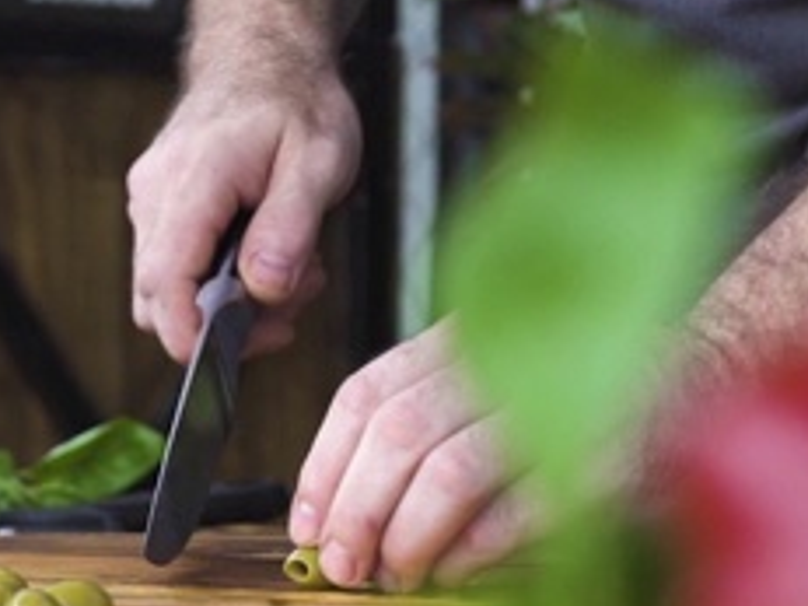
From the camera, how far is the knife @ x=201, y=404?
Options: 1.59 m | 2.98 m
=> 1.59 m
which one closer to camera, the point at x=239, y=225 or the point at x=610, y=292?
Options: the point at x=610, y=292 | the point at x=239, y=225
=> the point at x=610, y=292
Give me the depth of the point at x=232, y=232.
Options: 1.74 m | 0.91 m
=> 1.74 m
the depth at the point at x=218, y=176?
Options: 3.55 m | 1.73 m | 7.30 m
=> 1.73 m
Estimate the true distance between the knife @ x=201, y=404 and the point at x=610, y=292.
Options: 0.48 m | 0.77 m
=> 0.77 m
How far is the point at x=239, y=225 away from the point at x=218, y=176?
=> 0.03 m
